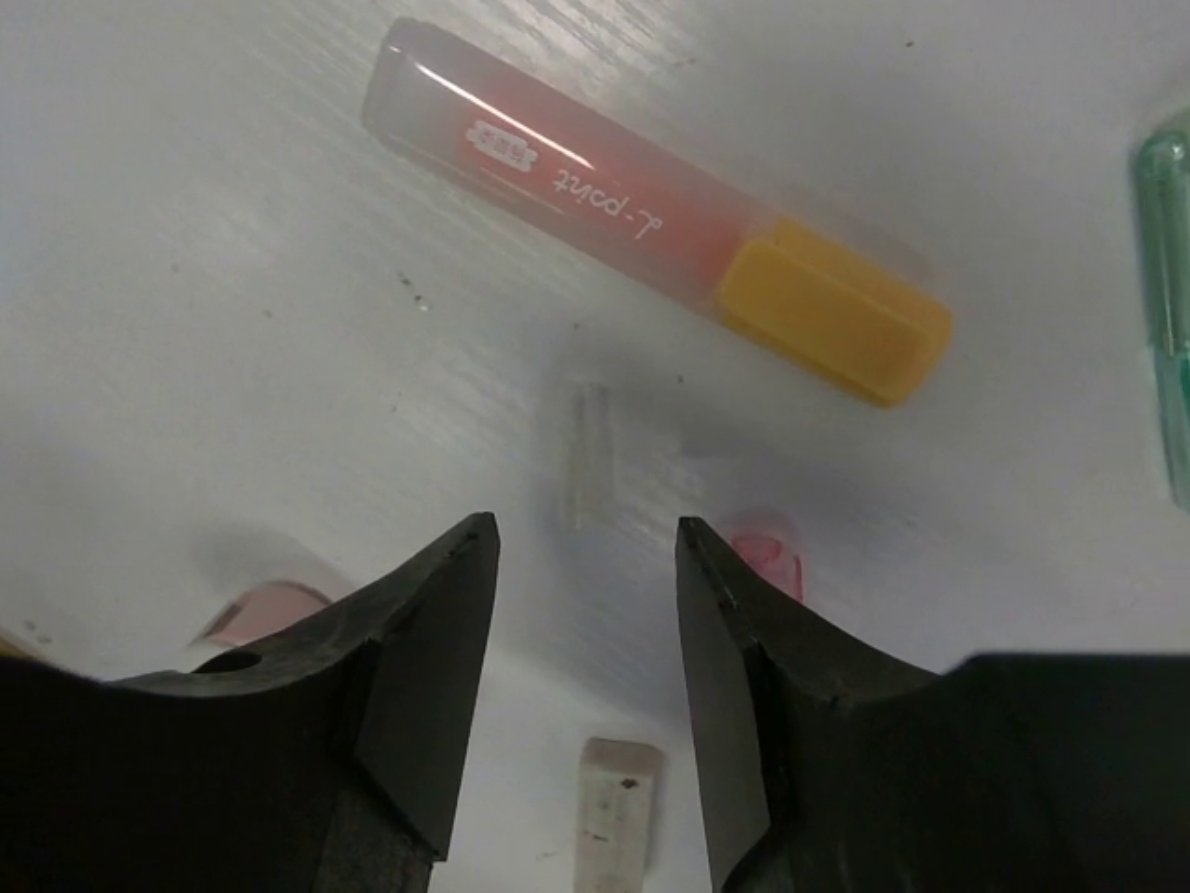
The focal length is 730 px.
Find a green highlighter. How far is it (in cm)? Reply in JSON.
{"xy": [1163, 159], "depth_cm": 12.7}
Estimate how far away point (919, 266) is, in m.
0.144
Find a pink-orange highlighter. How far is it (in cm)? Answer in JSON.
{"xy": [449, 106], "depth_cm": 13.0}
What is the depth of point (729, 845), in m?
0.082
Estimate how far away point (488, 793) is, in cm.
21.6
